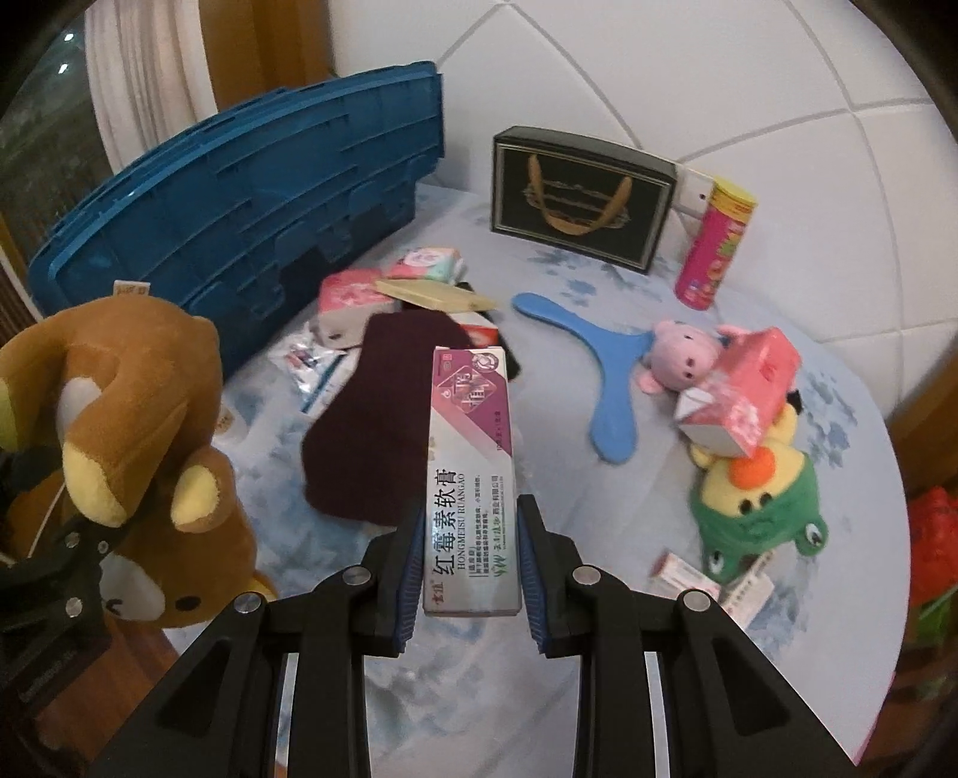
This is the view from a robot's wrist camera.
Operator: Suppose wrapping paper unrolled sideways across the frame reached the blue boomerang first and the green-yellow frog plush @ (755, 509) second. Which edge, right or left, did it start at?
1) left 2) right
Robot: 1
Operator: Would panning the wrist camera slightly right bring the pink box @ (743, 389) nearer the image centre?
1) yes 2) no
Robot: 1
Operator: If the arm picks up the blue boomerang and sets it down on the green-yellow frog plush @ (755, 509), is its sideways motion in the image leftward?
1) no 2) yes
Robot: 1
Operator: Suppose the pink pig plush @ (677, 359) gets bumped leftward in the photo. Does that move it toward the centre?
1) no 2) yes
Robot: 2
